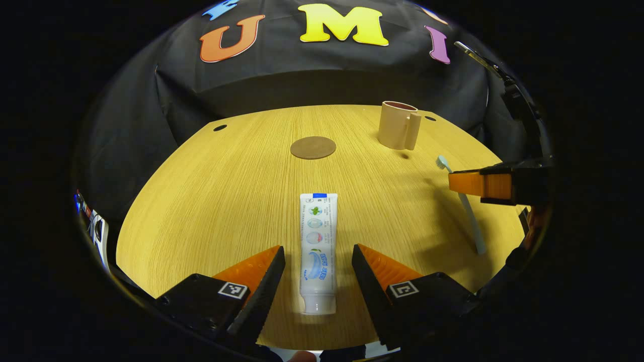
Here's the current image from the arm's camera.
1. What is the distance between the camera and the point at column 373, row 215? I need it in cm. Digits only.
17.7
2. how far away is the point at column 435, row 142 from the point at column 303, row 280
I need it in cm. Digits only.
41.5
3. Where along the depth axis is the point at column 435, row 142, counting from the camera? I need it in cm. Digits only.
31.1
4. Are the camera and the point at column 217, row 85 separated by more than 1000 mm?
No.
